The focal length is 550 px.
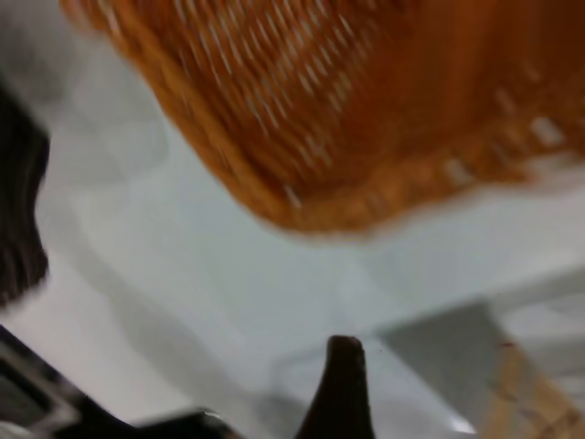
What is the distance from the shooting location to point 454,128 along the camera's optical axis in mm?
154

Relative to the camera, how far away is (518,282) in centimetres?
28.9

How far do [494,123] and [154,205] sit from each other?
0.967 ft

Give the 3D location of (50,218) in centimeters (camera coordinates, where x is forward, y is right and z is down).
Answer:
(48.6, -20.5, -0.6)

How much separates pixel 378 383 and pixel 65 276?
328mm

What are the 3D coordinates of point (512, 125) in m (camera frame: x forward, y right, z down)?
(0.140, 0.056, -0.025)

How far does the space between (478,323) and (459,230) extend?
67 mm

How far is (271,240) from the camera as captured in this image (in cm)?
36.4

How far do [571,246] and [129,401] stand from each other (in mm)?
594

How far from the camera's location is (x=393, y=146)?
17.4 cm

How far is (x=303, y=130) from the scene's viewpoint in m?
0.206

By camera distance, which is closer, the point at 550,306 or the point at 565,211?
the point at 565,211

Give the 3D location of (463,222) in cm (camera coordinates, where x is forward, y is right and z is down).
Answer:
(28.2, 8.9, -0.1)

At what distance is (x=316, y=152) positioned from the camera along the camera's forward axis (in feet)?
0.660

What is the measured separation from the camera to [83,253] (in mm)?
503

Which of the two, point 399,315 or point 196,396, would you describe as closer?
point 399,315

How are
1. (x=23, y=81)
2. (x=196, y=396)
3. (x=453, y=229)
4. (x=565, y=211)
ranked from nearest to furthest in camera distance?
(x=565, y=211) → (x=453, y=229) → (x=23, y=81) → (x=196, y=396)

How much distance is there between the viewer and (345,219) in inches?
7.17

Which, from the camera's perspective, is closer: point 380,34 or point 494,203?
point 380,34

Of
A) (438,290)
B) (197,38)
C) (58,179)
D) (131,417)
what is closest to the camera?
(197,38)

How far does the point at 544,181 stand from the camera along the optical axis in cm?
24.5

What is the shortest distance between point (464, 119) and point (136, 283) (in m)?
0.395

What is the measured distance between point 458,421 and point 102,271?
324 mm
